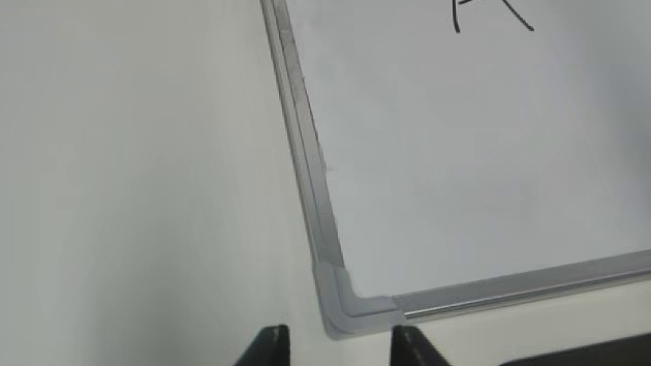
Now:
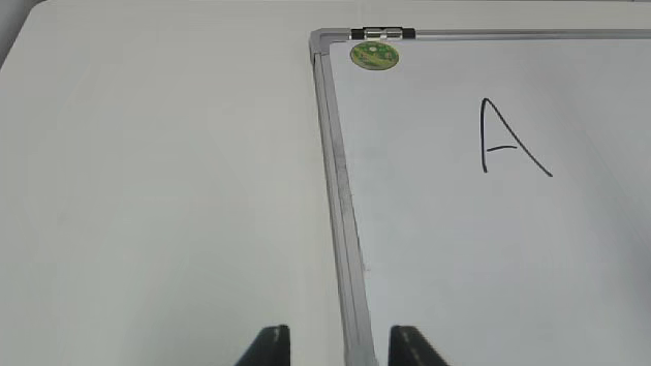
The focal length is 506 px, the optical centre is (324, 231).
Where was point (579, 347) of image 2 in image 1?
[563, 230]
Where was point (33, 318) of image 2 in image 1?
out of view
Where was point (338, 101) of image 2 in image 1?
out of view
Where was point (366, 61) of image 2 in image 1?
out of view
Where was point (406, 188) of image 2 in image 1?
[367, 63]
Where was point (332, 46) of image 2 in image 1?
out of view
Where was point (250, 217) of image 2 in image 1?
[186, 118]
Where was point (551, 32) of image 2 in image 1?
out of view
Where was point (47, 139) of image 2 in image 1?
out of view
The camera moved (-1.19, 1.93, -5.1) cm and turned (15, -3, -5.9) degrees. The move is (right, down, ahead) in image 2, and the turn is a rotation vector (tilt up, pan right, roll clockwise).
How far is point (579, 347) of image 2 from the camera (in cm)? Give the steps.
In image 1: (563, 230)
Lens distortion: small
Corrected for the turn = (563, 230) rotated by (-15, 3, 5.9) degrees = (599, 396)
Disparity in y = 396 - 347 = 49 px
Pixels from centre = 396 - 231 = 165 px
Depth = (focal length * move down - pixels from centre * move ahead) / disparity = (506 * 1.93 - 165 * (-5.1)) / 49 = (976.58 - (-841.5)) / 49 = 1818.08 / 49 = 37.1 cm
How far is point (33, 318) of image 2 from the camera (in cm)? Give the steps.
In image 1: out of view, so can't triangulate
Depth: about 33.9 cm
